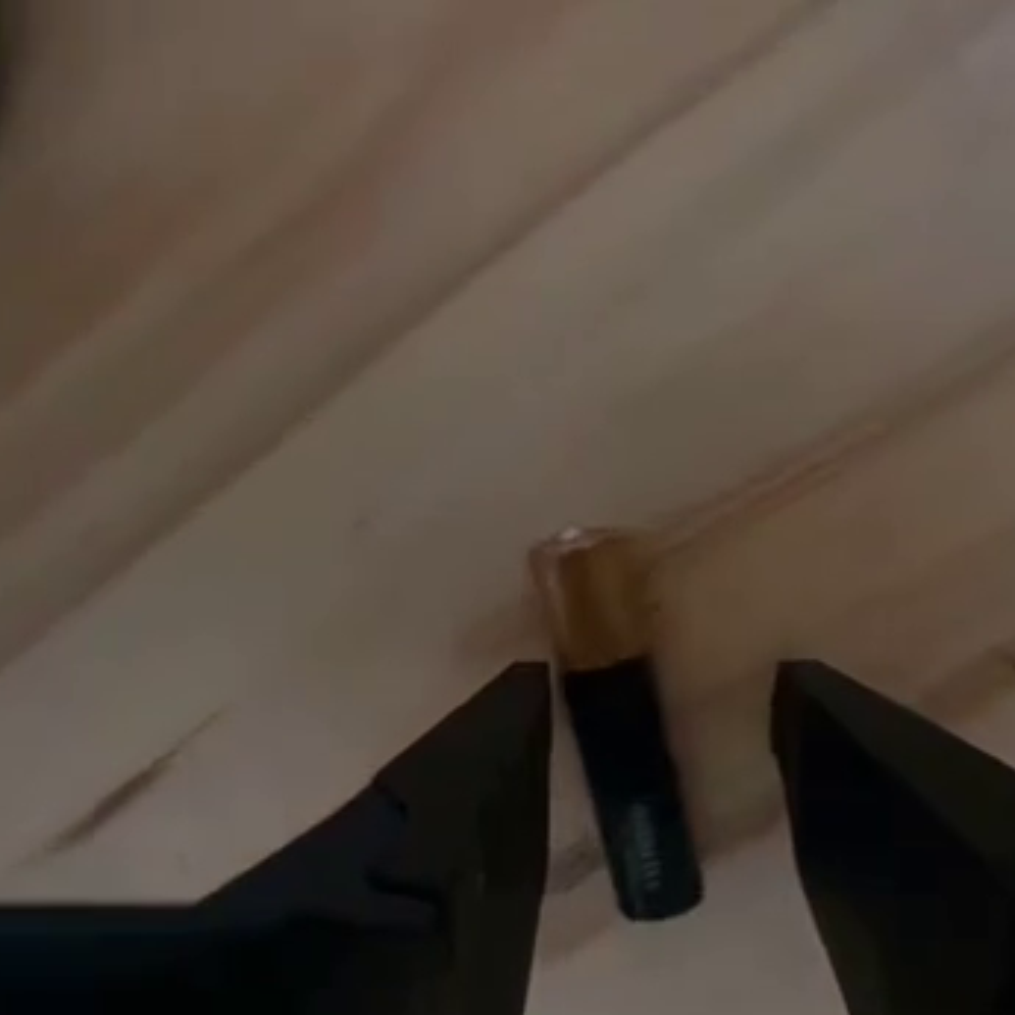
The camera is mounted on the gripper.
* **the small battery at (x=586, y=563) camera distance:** 4.0 inches
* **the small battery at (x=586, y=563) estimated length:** 1.7 inches
